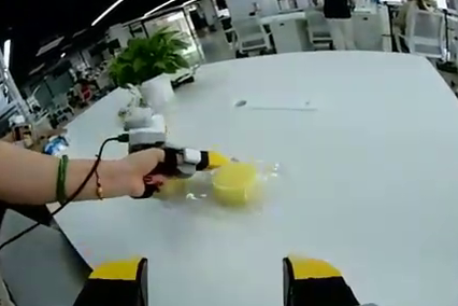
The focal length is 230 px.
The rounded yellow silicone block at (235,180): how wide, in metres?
0.07

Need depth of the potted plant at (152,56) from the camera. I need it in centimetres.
85

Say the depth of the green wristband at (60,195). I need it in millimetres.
268

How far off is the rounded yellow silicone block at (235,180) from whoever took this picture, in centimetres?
37

